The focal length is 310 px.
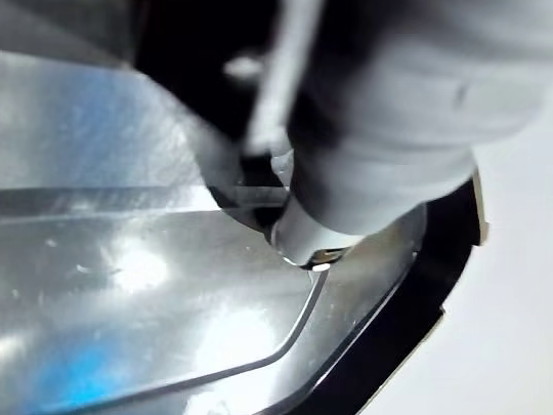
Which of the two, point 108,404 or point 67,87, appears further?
point 108,404

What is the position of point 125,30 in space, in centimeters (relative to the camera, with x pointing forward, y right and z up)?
(7.4, -3.5, 4.1)

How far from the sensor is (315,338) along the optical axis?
0.14 metres

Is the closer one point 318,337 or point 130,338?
point 130,338

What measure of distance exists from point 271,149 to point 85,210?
55 millimetres

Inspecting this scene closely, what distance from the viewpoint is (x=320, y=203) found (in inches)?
3.11

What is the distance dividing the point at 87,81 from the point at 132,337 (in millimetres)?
76

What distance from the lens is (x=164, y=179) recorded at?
0.289ft

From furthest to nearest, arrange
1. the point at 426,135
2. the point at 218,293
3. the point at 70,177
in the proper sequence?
the point at 218,293, the point at 70,177, the point at 426,135

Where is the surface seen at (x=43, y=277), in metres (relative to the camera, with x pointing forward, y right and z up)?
(0.082, -0.063, -0.019)

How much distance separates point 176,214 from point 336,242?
4.8cm

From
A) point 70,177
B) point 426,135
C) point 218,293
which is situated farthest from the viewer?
point 218,293

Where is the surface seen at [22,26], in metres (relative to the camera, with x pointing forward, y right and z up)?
(0.066, -0.054, 0.038)

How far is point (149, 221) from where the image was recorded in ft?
0.29

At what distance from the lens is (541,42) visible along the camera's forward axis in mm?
42

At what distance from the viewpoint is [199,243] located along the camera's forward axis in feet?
0.32

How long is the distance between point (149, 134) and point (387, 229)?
0.11 meters

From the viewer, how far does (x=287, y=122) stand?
8.0 cm

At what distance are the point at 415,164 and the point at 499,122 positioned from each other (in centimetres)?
1.5

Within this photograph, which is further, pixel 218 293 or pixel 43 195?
pixel 218 293

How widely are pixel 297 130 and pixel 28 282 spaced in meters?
0.08

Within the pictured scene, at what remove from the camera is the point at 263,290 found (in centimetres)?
11.6

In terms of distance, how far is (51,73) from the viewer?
0.07m
